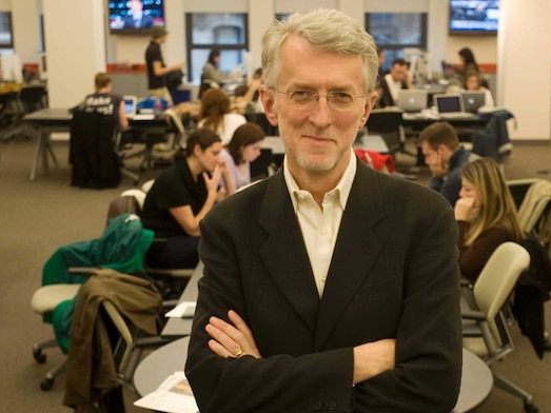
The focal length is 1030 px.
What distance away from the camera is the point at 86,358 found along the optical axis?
4.28m

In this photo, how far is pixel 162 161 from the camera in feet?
44.2

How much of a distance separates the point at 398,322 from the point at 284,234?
0.26 m

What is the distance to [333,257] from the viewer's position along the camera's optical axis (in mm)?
1818

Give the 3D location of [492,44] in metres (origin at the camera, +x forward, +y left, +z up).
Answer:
(19.19, -4.05, 3.02)

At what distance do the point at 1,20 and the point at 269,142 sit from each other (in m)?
13.0

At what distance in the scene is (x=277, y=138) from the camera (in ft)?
33.8

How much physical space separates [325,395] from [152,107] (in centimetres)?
1191

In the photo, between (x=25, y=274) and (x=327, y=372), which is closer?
(x=327, y=372)

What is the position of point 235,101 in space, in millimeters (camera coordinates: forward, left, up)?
(11523, 443, 1162)

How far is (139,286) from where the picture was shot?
4.80m

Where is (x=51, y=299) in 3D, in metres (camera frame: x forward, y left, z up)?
(5.59, 1.20, -0.50)

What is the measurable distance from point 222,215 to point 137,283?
2990 millimetres

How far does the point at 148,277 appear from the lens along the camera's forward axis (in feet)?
17.8

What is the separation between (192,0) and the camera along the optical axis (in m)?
19.8

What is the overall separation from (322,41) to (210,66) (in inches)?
571

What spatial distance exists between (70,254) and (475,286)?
2230 mm

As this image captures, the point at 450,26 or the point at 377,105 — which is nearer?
the point at 377,105

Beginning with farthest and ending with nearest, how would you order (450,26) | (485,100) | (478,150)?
(450,26) > (485,100) > (478,150)

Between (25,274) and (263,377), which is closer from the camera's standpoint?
(263,377)

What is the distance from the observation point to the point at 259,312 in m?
1.85

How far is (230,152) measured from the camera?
7.22 meters

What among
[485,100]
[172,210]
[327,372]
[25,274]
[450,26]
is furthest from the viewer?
[450,26]
